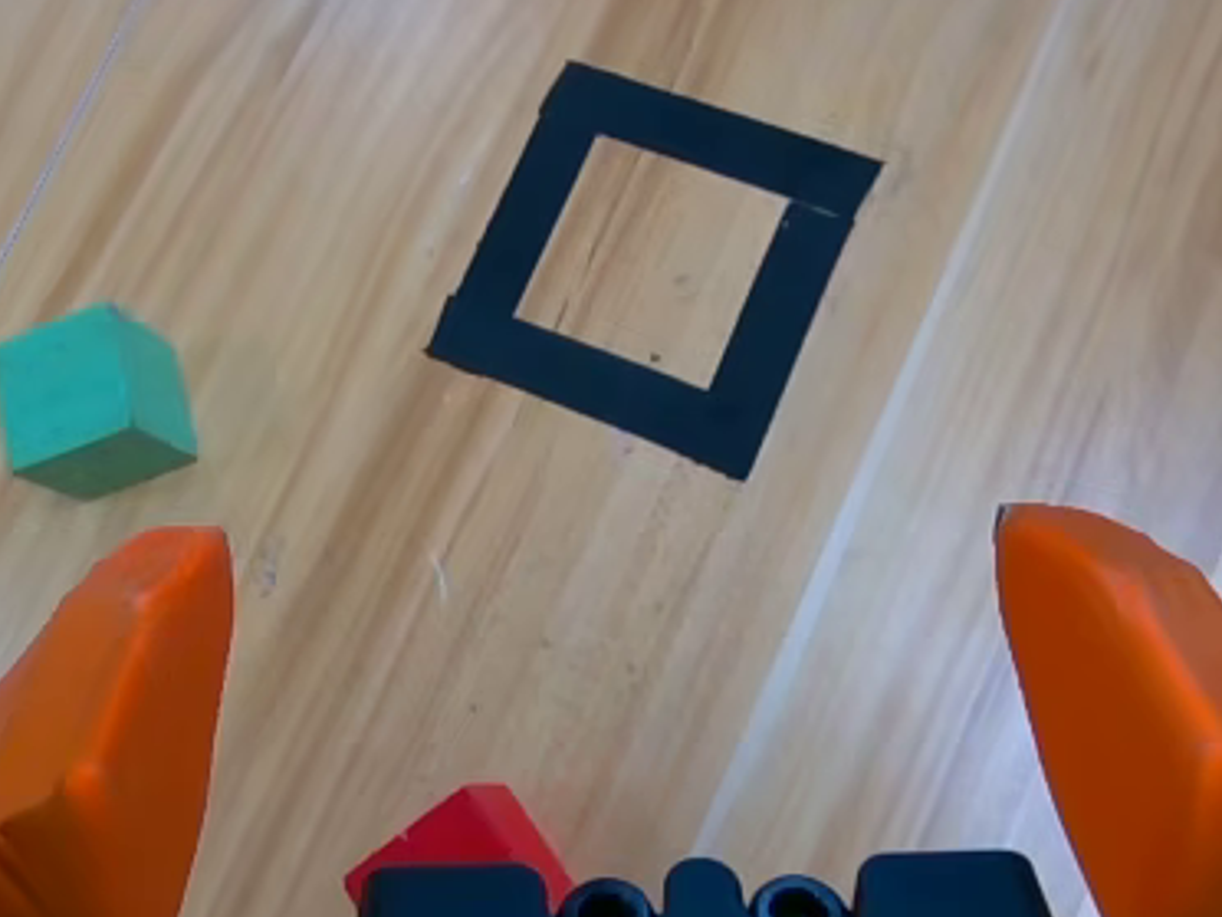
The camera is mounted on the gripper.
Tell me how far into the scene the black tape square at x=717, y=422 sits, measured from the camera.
roughly 36.4 centimeters
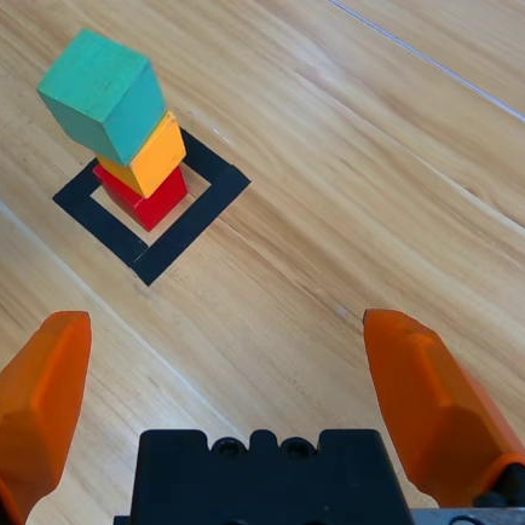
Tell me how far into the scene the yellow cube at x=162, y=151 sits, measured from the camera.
roughly 26.9 centimeters
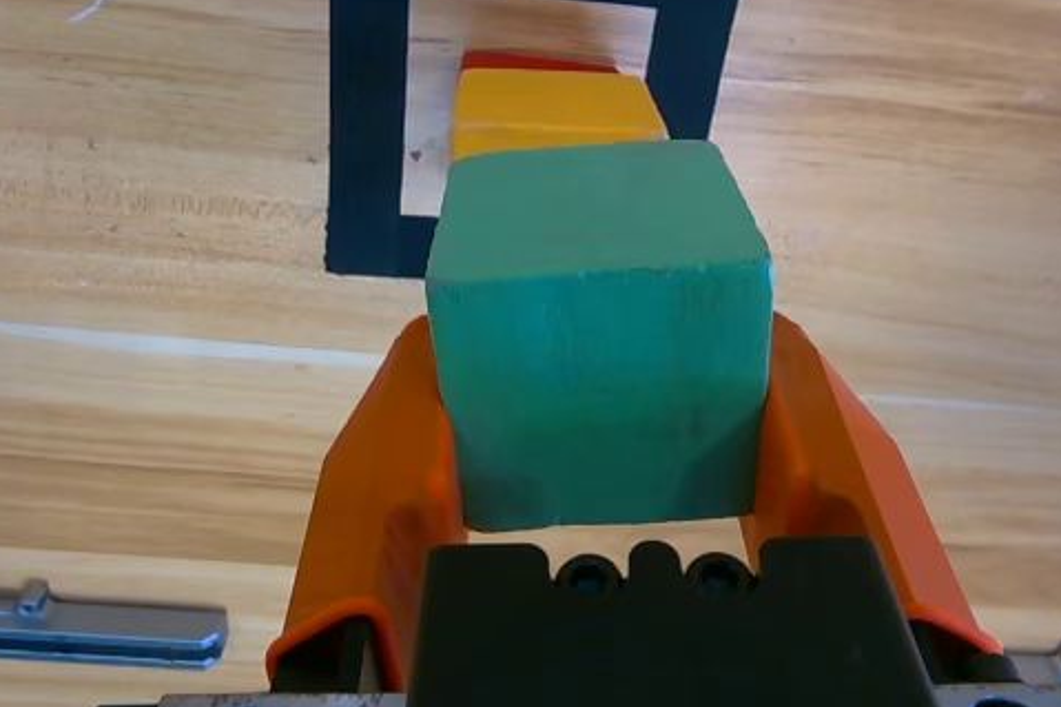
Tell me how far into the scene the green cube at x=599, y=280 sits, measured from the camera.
roughly 10.3 centimeters
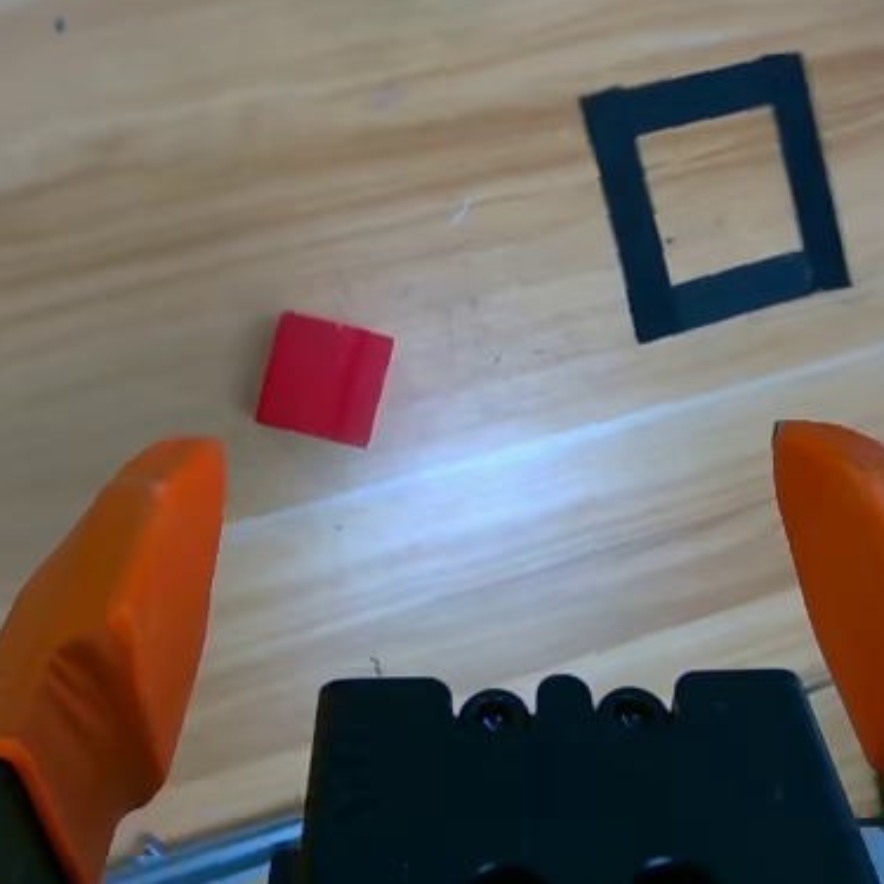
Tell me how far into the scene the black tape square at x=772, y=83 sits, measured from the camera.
roughly 39.0 centimeters
